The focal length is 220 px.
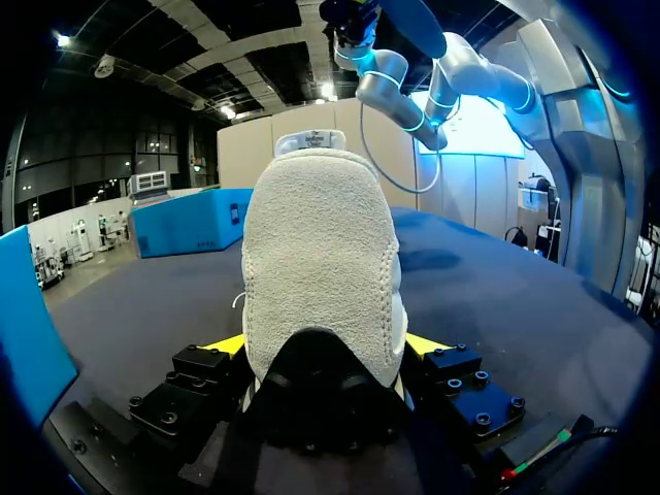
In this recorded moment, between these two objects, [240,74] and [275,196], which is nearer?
[275,196]

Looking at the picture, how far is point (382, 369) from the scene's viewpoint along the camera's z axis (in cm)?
7.3

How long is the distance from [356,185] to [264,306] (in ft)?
0.183

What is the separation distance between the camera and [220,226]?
0.453 m

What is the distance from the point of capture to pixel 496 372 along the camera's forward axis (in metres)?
0.095

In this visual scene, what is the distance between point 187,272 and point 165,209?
225mm

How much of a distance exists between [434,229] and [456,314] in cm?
39.4

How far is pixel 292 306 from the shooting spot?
0.075m

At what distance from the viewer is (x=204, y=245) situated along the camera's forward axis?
1.490ft

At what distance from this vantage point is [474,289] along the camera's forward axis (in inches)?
8.15

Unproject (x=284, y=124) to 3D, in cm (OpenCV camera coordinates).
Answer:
(-51.5, -150.1, 219.8)

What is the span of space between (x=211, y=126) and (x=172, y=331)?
25.451ft

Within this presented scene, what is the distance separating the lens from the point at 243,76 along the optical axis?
375.0 cm

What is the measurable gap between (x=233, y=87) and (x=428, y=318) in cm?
666.1

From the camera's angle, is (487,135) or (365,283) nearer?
(365,283)

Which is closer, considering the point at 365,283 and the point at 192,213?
the point at 365,283

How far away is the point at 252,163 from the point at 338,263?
9.010 feet

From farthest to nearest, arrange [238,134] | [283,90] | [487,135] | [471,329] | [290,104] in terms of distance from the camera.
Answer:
1. [290,104]
2. [283,90]
3. [238,134]
4. [487,135]
5. [471,329]

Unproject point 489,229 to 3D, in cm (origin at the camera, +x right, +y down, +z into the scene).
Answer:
(196.3, -28.4, 212.2)

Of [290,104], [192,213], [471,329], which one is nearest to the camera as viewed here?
[471,329]

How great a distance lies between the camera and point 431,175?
2.016 meters

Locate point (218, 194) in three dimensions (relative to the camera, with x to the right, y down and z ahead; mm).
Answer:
(-251, -133, 441)

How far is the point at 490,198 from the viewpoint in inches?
78.47
